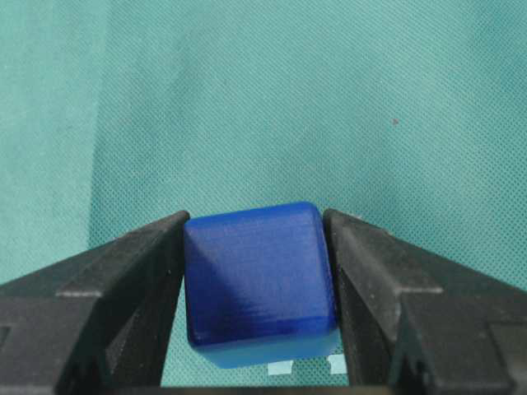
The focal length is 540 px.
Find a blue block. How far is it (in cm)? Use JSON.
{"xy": [258, 285], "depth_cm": 13.3}
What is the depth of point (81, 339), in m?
0.082
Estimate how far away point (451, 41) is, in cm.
22.5
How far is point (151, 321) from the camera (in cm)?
12.6
